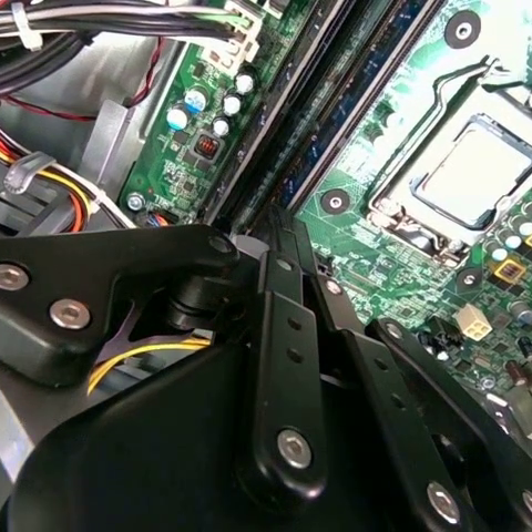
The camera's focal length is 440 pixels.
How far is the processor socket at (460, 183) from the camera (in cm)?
16.8
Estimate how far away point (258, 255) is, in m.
0.137
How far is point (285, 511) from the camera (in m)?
0.061
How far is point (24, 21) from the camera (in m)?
0.104
